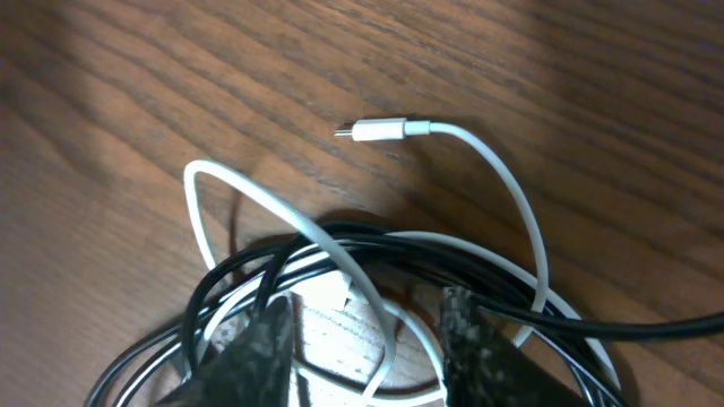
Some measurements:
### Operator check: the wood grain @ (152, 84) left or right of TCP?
Looks like left.

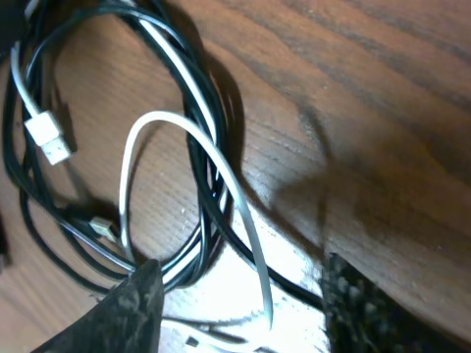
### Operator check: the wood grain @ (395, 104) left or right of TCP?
Looks like right.

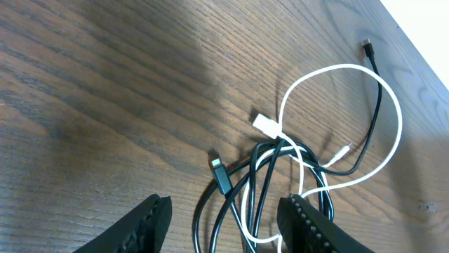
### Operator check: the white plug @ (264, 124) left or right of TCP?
Looks like right.

